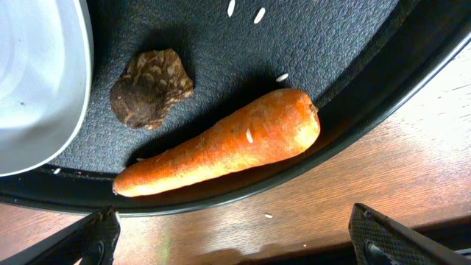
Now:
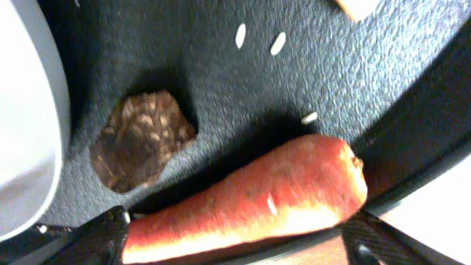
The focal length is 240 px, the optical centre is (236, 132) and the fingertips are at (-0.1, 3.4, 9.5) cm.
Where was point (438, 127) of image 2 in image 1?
[376, 90]
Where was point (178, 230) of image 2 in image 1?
[176, 163]
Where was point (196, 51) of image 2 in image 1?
[196, 19]
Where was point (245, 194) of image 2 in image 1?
[230, 131]
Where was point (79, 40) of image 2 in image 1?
[105, 2]
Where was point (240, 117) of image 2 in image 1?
[228, 74]
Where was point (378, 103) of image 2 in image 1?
[334, 68]
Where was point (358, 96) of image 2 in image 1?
[319, 61]
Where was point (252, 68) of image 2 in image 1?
[239, 34]
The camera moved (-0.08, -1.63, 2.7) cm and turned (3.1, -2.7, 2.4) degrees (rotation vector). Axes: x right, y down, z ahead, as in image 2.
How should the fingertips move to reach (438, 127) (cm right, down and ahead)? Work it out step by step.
Same point in image 1: (376, 90)
Lens distortion: small
Without the rotation = (376, 90) rotated by (-3.1, 2.7, -2.4) degrees = (389, 96)
Disparity in x = 389 - 438 = -49 px
Pixels from centre = 389 - 236 = 153 px
Depth = (focal length × move right - pixels from centre × move ahead) / disparity = (240 × (-0.08) - 153 × 2.7) / (-49) = (-19.2 - 413.1) / (-49) = -432.3 / (-49) = 8.8 cm
Right of the camera = (x - centre x) × depth / focal length = (438 - 236) × 8.8 / 240 = 7.4 cm
Down from the camera = (y - centre y) × depth / focal length = (127 - 132) × 8.8 / 240 = -0.2 cm
From the fingertips = (right, down, depth) - fingertips = (7.4, -0.2, 8.8) - (-0.1, 3.4, 9.5) = (7.5, -3.6, -0.7) cm
Is that point where the fingertips would close? no
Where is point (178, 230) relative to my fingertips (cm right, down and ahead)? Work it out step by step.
Same point in image 1: (176, 163)
Lens distortion: small
Without the rotation = (176, 163) rotated by (-3.1, 2.7, -2.4) degrees = (189, 178)
Disparity in y = 178 - 230 = -52 px
Pixels from centre = 178 - 132 = 46 px
Depth = (focal length × move down - pixels from centre × move ahead) / disparity = (240 × (-1.63) - 46 × 2.7) / (-52) = (-391.2 - 124.2) / (-52) = -515.4 / (-52) = 9.9 cm
Right of the camera = (x - centre x) × depth / focal length = (178 - 236) × 9.9 / 240 = -2.4 cm
Down from the camera = (y - centre y) × depth / focal length = (230 - 132) × 9.9 / 240 = 4.0 cm
From the fingertips = (right, down, depth) - fingertips = (-2.4, 4.0, 9.9) - (-0.1, 3.4, 9.5) = (-2.3, 0.6, 0.4) cm
Is that point where the fingertips would close? maybe
